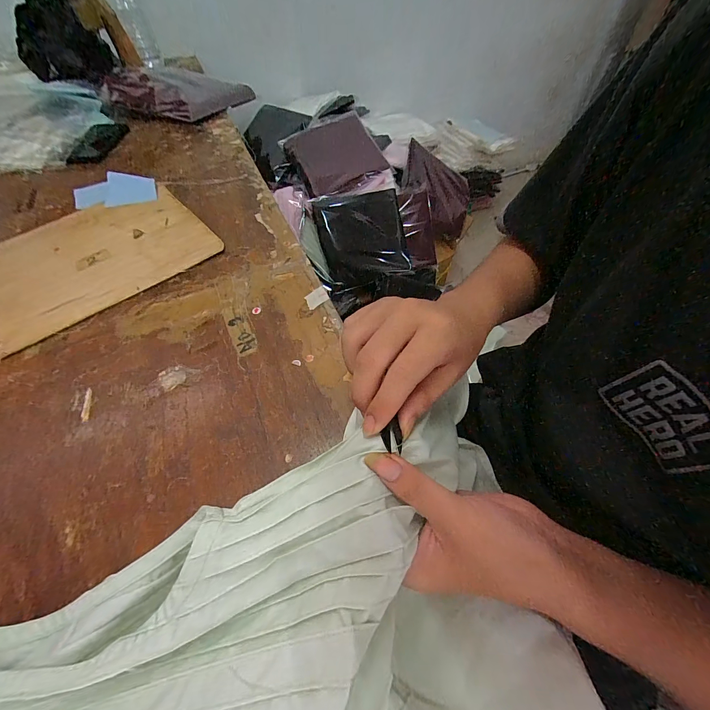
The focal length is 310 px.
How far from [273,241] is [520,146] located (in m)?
1.61

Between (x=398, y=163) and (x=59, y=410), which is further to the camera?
(x=398, y=163)

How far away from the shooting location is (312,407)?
30.3 cm

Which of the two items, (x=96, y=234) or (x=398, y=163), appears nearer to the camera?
(x=96, y=234)

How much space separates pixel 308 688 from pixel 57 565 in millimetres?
227

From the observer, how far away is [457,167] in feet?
4.59

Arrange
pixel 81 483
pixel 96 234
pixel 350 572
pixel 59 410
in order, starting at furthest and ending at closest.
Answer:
pixel 96 234, pixel 59 410, pixel 81 483, pixel 350 572

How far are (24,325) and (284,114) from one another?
1.00 meters

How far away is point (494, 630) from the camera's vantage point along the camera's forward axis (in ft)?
0.65

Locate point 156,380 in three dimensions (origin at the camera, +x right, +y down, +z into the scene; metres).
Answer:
(-0.207, 0.027, 0.327)

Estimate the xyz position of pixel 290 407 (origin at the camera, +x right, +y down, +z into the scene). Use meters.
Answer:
(-0.063, 0.051, 0.303)

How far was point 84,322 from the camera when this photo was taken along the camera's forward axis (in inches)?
14.68

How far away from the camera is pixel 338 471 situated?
187 mm

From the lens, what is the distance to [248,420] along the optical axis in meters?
0.30

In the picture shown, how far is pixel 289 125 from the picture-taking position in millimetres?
1041

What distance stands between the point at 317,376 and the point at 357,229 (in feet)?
2.55

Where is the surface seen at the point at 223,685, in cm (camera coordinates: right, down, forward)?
(-6.4, 16.1, 15.3)

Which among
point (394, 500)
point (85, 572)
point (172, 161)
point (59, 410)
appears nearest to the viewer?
point (394, 500)

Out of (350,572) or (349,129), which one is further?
(349,129)

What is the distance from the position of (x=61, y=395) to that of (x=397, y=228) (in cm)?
93.7

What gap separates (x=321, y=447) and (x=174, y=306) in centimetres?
26.1

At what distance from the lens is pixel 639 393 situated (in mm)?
229

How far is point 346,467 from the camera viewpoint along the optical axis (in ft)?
0.61
